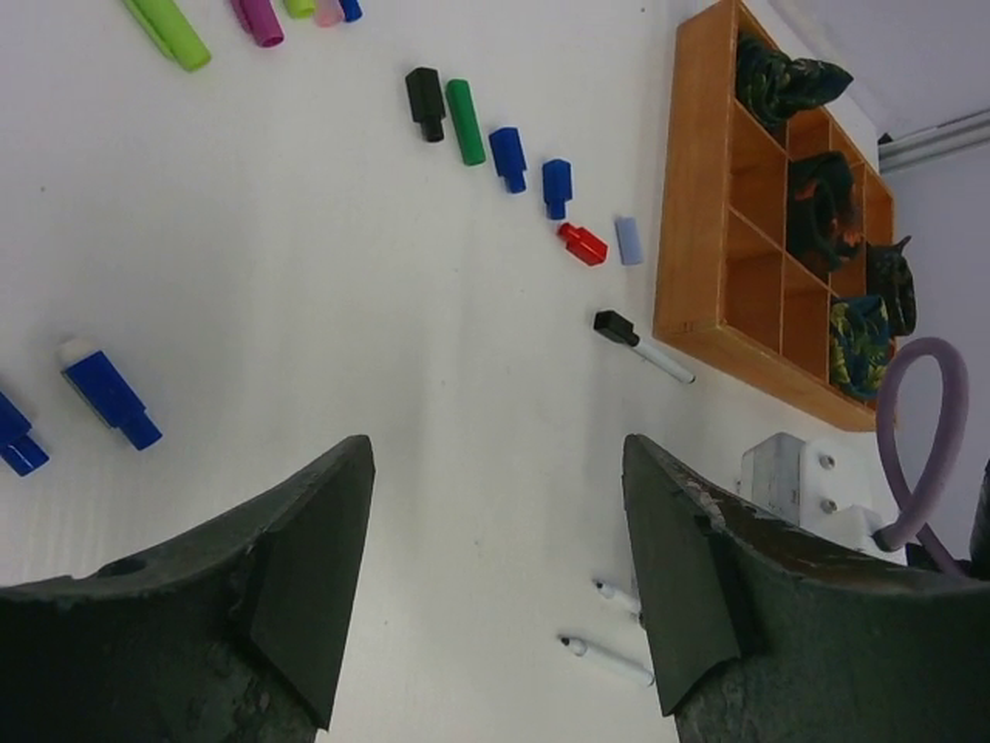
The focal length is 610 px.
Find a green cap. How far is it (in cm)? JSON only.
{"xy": [458, 92], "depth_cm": 30.4}
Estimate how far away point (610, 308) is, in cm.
38.4
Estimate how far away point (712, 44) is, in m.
0.438
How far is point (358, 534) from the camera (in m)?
0.131
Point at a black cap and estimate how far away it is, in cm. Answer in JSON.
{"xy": [427, 107], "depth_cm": 29.0}
